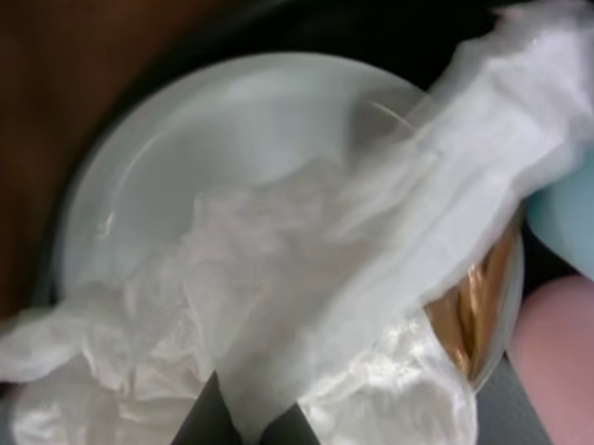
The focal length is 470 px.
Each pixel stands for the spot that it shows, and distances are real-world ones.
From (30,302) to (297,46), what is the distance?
0.554 ft

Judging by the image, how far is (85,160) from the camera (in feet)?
0.61

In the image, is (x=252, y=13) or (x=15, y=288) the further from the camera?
(x=15, y=288)

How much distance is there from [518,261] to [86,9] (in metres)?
0.21

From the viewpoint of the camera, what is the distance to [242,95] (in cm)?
17.7

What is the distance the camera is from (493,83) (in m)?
0.15

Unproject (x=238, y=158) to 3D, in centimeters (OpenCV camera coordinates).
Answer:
(-2.4, -2.6, 18.9)

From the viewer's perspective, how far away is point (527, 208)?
20.4 centimetres

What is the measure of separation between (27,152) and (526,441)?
279 millimetres

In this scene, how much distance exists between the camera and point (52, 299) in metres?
0.20

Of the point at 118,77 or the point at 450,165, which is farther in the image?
the point at 118,77

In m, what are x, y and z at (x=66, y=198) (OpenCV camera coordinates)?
(-0.100, -0.011, 0.191)

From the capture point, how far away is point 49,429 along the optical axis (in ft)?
0.46

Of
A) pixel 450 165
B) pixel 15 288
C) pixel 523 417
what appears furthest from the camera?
pixel 523 417

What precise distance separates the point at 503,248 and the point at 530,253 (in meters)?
0.02

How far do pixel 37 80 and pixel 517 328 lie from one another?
234 mm

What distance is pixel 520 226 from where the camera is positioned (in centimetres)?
20.7

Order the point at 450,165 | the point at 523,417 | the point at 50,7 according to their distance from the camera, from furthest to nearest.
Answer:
the point at 523,417 → the point at 50,7 → the point at 450,165

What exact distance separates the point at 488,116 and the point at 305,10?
0.07 meters

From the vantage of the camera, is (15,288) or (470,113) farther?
(15,288)

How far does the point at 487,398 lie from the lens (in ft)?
0.79

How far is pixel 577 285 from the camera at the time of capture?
0.20m

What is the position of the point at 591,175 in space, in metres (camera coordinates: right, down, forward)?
(0.090, -0.015, 0.153)
